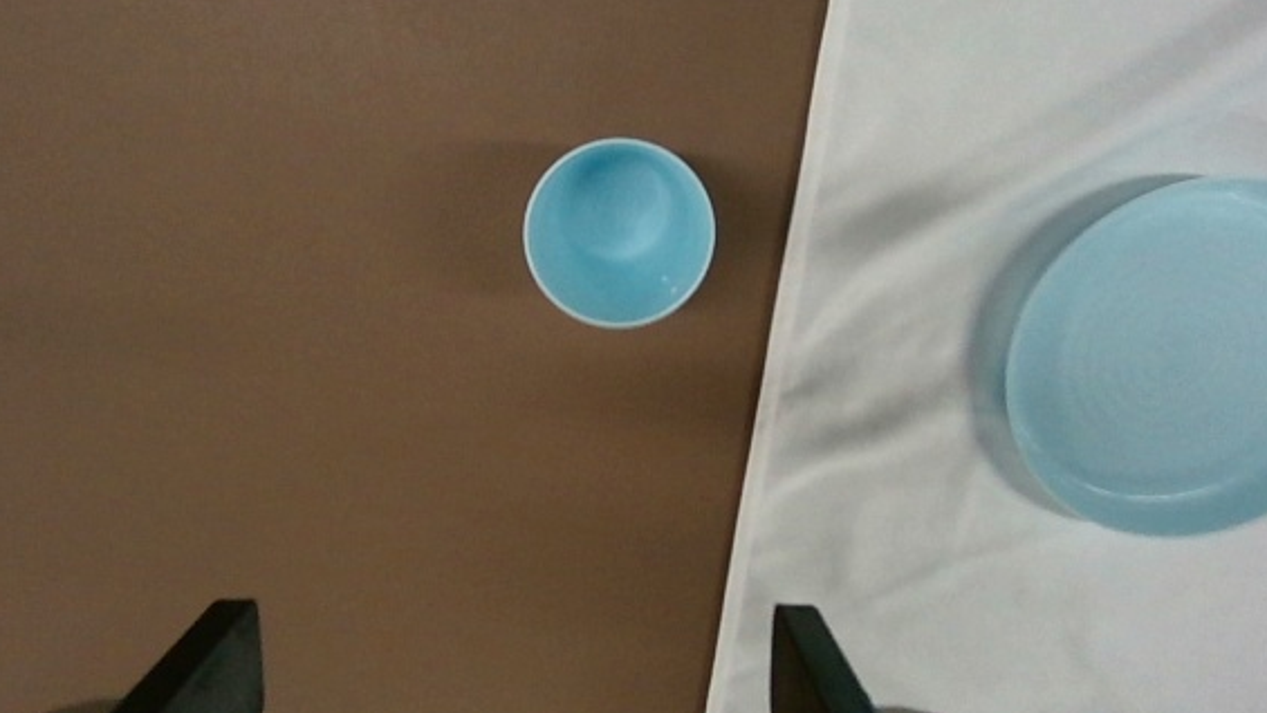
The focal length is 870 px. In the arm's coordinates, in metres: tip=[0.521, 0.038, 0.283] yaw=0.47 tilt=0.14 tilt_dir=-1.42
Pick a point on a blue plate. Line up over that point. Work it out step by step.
Blue plate: at (1169, 353)
Spot straight below the gripper: (574, 322)
Offset right in the picture ≈ 0.298 m
Offset up in the picture ≈ -0.018 m
Picture right, in the arm's axes = (cos(yaw), sin(yaw)) = (cos(0.47), sin(0.47)) = (0.892, 0.453)
Picture up, in the arm's axes = (-sin(yaw), cos(yaw)) = (-0.453, 0.892)
Move = offset right × picture right + offset up × picture up = 0.298 × (0.892, 0.453) + (-0.018) × (-0.453, 0.892) = (0.274, 0.119) m
New position = tip + move = (0.521, 0.038) + (0.274, 0.119) = (0.795, 0.157) m
Length of the move = √(0.274² + 0.119²) = 0.299 m
Lined up before the move (within 0.02 m)? 0.299 ≥ 0.02, so no
